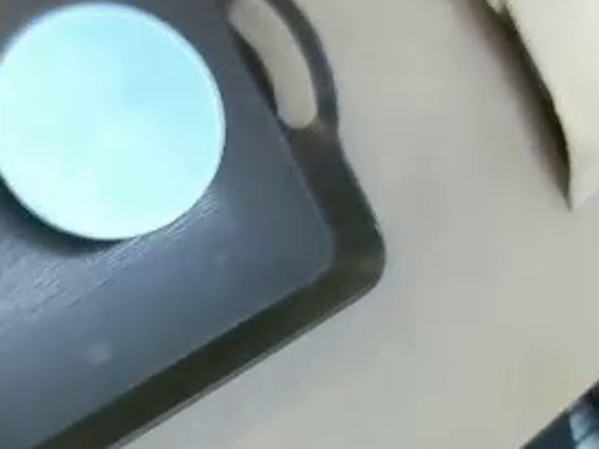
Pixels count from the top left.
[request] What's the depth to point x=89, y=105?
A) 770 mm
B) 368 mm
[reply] B) 368 mm
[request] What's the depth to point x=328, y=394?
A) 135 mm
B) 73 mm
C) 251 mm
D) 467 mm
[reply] D) 467 mm
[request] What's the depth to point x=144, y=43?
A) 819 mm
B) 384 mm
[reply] B) 384 mm
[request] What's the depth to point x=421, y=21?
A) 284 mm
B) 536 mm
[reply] B) 536 mm
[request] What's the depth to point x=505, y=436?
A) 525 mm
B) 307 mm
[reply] A) 525 mm
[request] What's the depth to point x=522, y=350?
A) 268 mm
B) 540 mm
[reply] B) 540 mm
